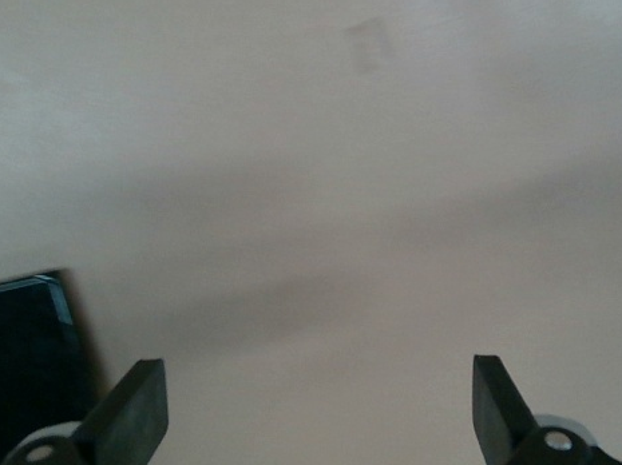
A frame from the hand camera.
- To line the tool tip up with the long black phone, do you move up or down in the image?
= down
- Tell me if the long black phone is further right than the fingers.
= No
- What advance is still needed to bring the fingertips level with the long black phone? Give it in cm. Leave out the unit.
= 15
